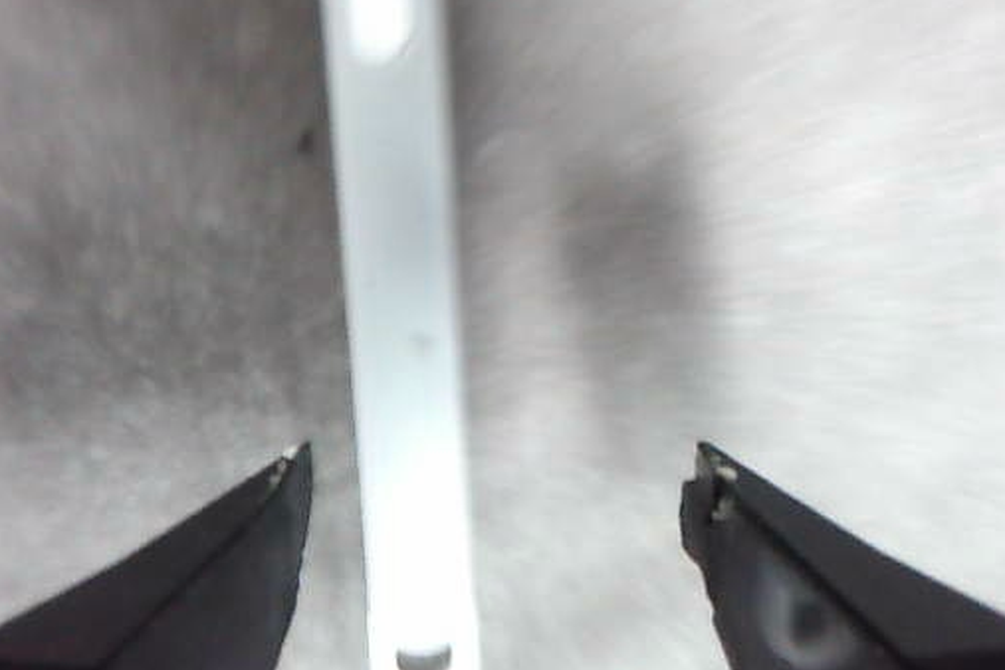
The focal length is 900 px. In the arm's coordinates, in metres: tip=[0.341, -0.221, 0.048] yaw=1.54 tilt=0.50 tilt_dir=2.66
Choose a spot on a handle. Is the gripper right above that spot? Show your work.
Handle: at (399, 316)
Where the gripper would land: (467, 460)
Error right in the picture ≈ -0.013 m
Error up in the picture ≈ 0.025 m
Picture right, in the arm's axes = (cos(yaw), sin(yaw)) = (cos(1.54), sin(1.54)) = (0.031, 1.000)
Picture up, in the arm's axes = (-sin(yaw), cos(yaw)) = (-1.000, 0.031)
Move = error right × picture right + error up × picture up = -0.013 × (0.031, 1.000) + 0.025 × (-1.000, 0.031) = (-0.025, -0.012) m
New position = tip + move = (0.341, -0.221) + (-0.025, -0.012) = (0.316, -0.233) m
Distance to move = √((-0.025)² + (-0.012)²) = 0.028 m
Lined up (within 0.02 m)? 0.028 ≥ 0.02, so no
